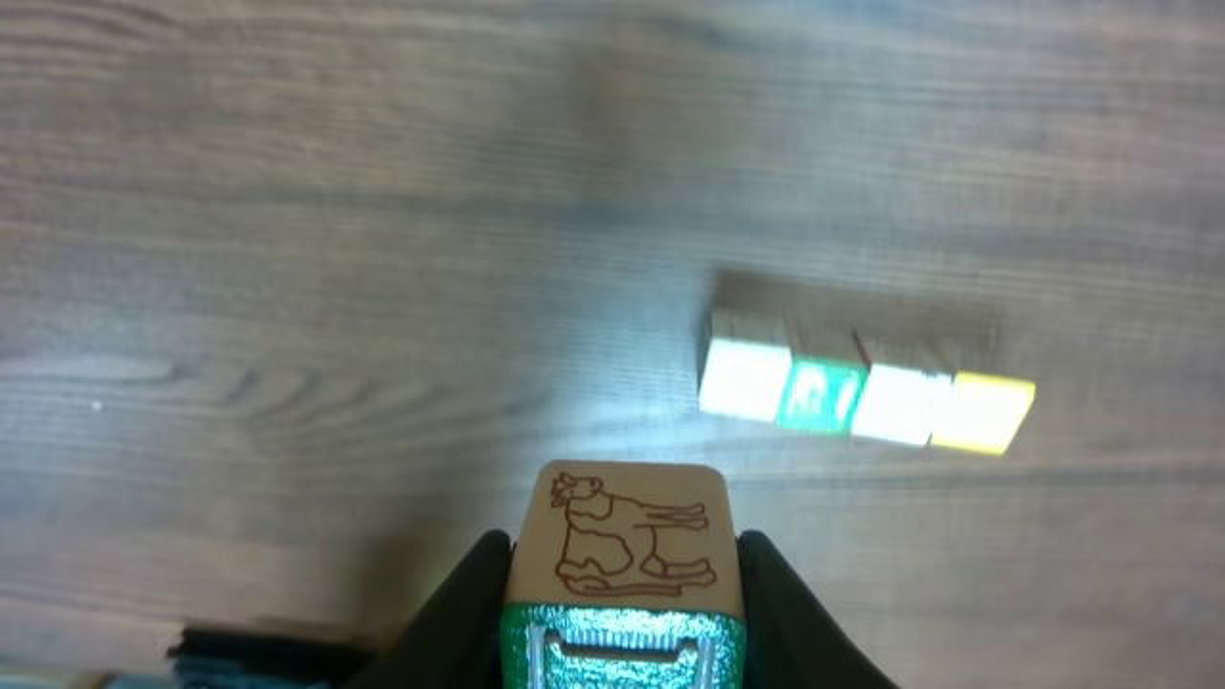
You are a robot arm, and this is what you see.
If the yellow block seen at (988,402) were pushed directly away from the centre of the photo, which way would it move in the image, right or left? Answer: right
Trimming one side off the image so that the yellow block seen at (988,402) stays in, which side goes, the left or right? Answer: left
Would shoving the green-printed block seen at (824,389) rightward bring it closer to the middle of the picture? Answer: no
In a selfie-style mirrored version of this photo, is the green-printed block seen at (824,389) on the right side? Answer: no
